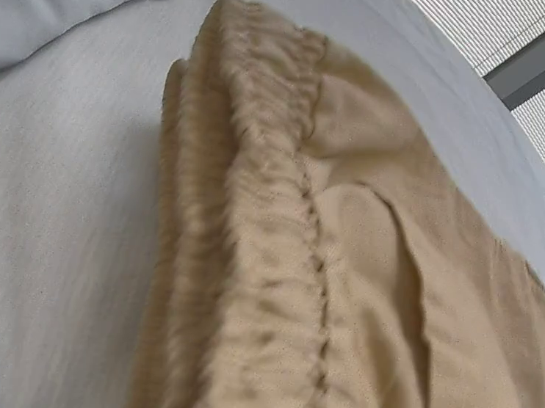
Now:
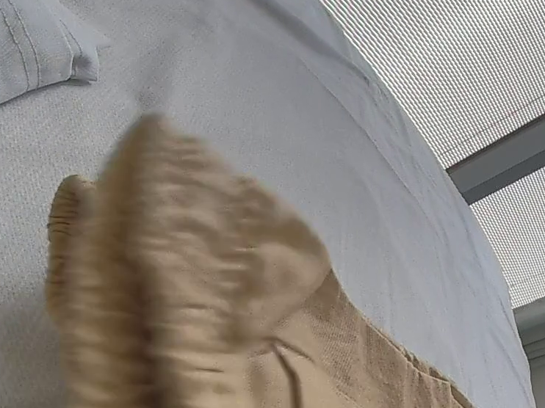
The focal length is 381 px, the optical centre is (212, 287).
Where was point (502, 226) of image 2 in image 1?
[544, 132]
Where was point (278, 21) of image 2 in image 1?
out of view
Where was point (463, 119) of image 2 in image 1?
[491, 25]
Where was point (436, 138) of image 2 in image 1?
[469, 48]
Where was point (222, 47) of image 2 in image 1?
out of view
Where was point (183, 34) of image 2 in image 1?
out of view
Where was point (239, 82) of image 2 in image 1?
out of view
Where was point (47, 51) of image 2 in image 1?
out of view
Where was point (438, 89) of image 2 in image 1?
out of view
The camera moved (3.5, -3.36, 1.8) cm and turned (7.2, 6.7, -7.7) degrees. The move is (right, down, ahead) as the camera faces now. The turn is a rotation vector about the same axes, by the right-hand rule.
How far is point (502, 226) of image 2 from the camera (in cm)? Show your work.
Match in image 1: (544, 132)
Lens distortion: too large to triangulate
Depth by eye ≈ 122.4 cm
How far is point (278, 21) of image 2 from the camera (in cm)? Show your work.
Match in image 1: out of view, so can't triangulate
Depth by eye ≈ 40.9 cm
